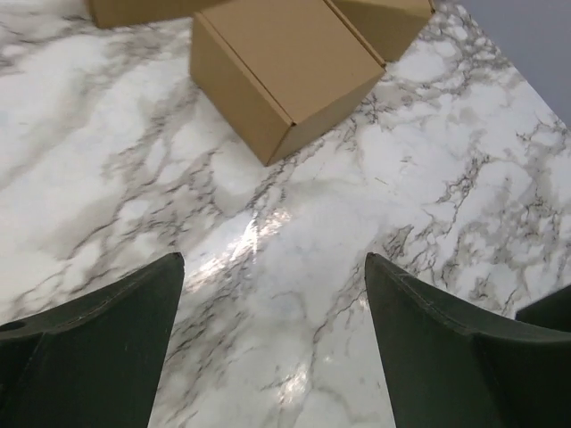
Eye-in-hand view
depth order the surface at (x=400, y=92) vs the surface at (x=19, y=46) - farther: The surface at (x=400, y=92).
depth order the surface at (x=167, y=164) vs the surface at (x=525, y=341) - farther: The surface at (x=167, y=164).
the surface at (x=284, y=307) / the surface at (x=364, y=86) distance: 18.0 cm.
